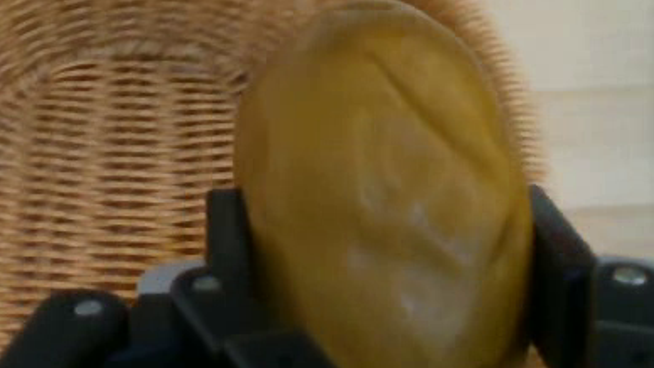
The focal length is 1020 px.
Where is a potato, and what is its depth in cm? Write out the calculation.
Pixel: (383, 196)
Edge pixels: (259, 249), (522, 165)
Span in the image = sqrt((522 - 259)**2 + (249 - 165)**2) = 276 px
Physical span ~ 4.5 cm
Depth = focal length * physical span / span in the image = 1020 * 4.5 / 276 = 16.6 cm
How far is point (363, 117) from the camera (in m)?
0.16
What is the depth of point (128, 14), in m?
0.41
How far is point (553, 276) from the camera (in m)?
0.15
